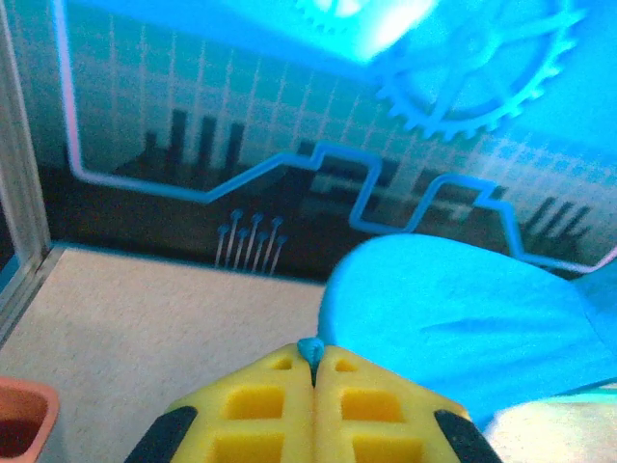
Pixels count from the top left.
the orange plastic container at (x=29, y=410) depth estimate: 30.5 cm
